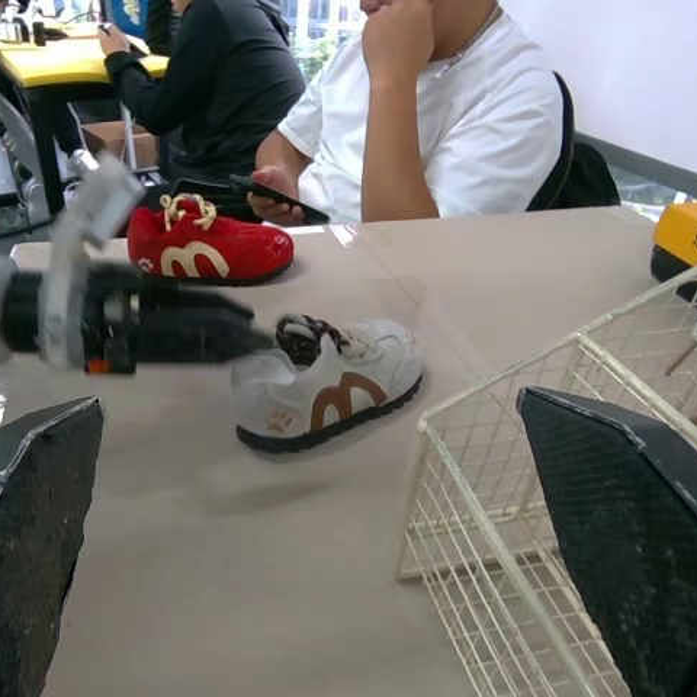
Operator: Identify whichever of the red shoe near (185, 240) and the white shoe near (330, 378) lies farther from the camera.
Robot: red shoe
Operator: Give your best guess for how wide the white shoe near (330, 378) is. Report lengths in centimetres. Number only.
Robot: 6.9
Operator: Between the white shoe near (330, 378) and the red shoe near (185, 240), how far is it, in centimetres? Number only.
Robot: 24.9
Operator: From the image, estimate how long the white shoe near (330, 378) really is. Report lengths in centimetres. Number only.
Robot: 12.0
